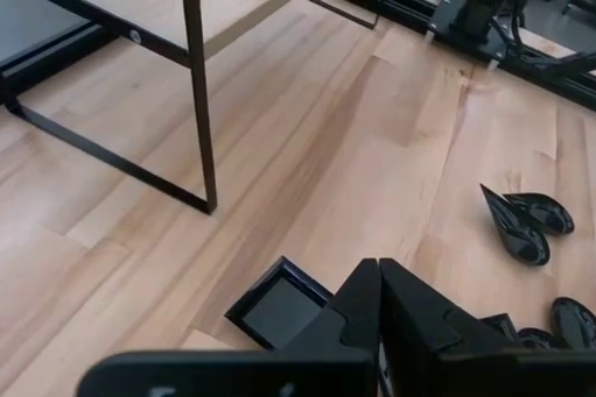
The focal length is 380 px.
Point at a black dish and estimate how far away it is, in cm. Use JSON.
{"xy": [525, 243], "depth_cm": 36.3}
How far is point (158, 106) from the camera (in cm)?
36.8
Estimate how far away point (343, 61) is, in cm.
49.2
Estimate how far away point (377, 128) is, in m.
0.430
